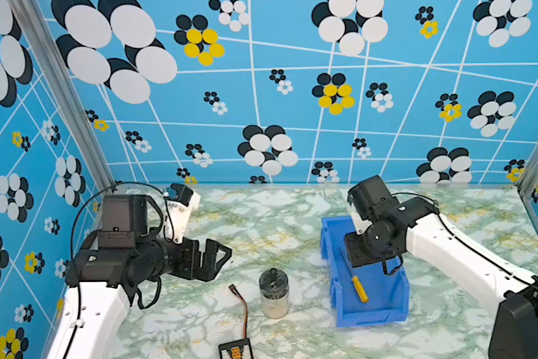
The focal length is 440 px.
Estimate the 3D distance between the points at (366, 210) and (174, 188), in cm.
32.4
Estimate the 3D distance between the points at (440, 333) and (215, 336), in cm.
48.9
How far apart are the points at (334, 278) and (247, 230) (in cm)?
31.3
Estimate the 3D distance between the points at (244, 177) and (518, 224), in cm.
74.5
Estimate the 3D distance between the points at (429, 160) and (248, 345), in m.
0.705
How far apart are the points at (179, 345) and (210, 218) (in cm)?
35.6
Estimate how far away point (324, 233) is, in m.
0.990
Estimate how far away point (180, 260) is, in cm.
69.2
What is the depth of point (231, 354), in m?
0.896
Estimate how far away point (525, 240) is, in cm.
110.6
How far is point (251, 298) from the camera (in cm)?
100.1
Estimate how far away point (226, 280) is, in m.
1.034
